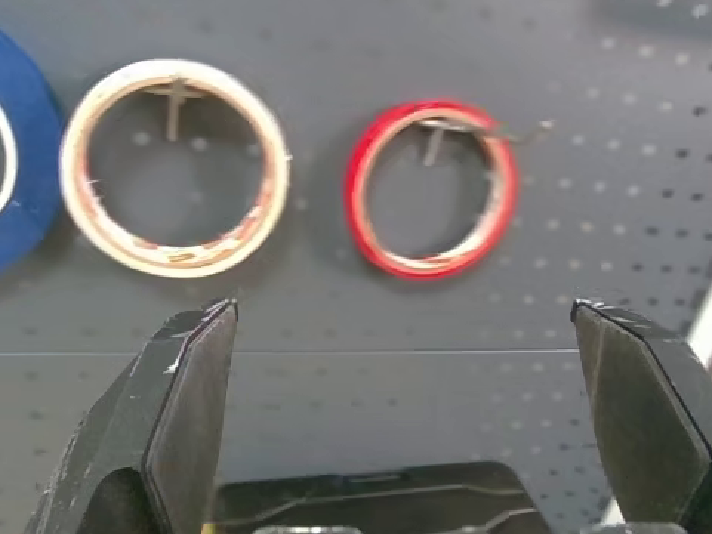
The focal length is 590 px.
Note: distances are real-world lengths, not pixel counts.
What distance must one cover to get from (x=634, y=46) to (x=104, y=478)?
326mm

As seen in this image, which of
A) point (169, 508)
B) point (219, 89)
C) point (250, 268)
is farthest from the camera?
point (250, 268)

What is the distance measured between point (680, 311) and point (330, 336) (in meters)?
0.25

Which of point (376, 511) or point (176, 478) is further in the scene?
point (376, 511)

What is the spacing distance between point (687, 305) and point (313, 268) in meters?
0.27

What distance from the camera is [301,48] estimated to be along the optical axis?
26.1 centimetres

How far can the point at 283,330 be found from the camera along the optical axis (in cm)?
31.5

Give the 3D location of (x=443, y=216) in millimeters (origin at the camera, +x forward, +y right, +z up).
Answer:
(317, 47, 27)

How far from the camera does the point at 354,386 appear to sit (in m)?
0.34

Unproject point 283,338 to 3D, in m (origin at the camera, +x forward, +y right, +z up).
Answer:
(0.317, -0.039, -0.038)

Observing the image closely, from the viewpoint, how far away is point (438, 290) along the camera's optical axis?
1.095 feet

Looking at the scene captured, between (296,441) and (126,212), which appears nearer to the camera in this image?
(126,212)

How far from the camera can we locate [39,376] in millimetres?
286

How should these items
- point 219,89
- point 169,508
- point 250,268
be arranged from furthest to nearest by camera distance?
point 250,268 > point 219,89 > point 169,508

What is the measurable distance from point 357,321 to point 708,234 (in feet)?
0.78

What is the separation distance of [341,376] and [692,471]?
0.868 feet

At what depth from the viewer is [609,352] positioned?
4.31 inches

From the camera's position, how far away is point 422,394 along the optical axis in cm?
36.0

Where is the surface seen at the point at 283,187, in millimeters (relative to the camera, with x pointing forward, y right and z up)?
(262, -32, 35)

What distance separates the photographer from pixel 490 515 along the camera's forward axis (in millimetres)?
350

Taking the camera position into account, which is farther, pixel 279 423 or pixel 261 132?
pixel 279 423

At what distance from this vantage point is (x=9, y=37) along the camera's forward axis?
23.0 cm

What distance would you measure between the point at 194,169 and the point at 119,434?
0.672 ft
